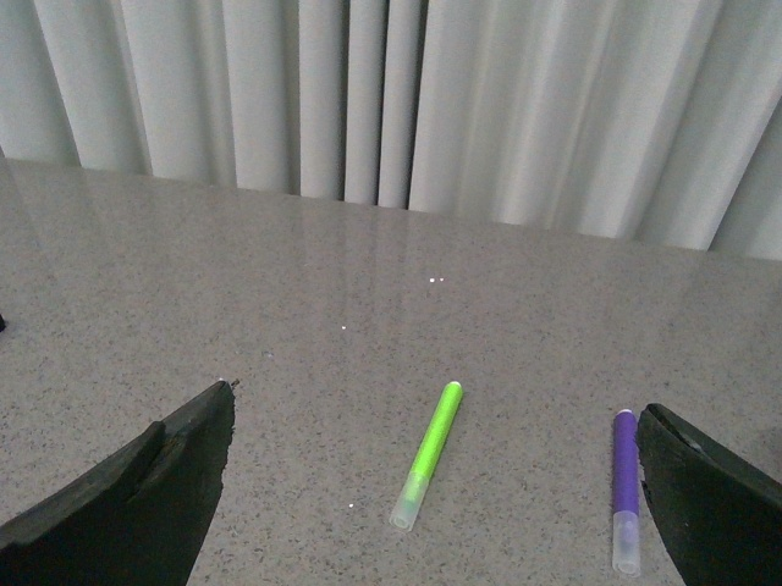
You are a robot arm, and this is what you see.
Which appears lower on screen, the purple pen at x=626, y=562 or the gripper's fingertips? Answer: the purple pen at x=626, y=562
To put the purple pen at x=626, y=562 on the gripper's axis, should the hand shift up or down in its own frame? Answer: down
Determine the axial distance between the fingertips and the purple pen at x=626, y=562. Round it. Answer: 0.09 m
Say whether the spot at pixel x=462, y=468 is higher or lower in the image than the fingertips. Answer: lower
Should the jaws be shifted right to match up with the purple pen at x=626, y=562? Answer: yes
